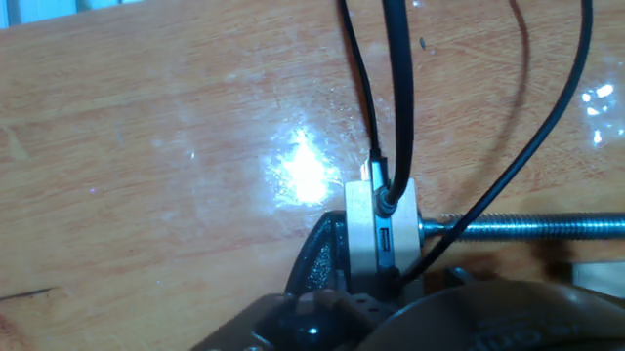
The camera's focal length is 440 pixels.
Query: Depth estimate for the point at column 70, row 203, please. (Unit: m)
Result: About 0.272 m
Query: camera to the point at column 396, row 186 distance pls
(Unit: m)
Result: About 0.194 m
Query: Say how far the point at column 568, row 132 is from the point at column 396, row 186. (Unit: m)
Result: About 0.159 m
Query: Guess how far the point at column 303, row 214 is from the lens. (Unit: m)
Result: About 0.276 m
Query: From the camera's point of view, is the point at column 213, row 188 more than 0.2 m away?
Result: Yes
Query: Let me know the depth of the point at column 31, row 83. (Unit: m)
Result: About 0.278 m
